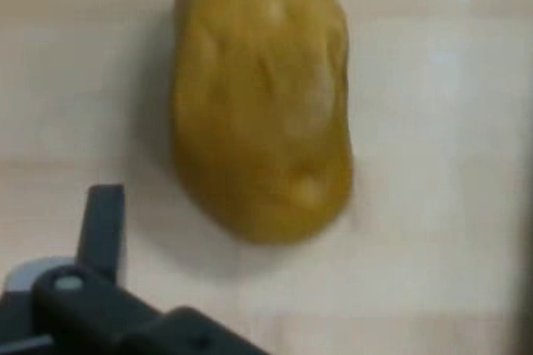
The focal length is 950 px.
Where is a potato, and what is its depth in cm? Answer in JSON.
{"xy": [264, 90], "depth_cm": 27.2}
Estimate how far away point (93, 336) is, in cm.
11.8
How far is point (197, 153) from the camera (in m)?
0.275
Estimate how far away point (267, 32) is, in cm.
27.8
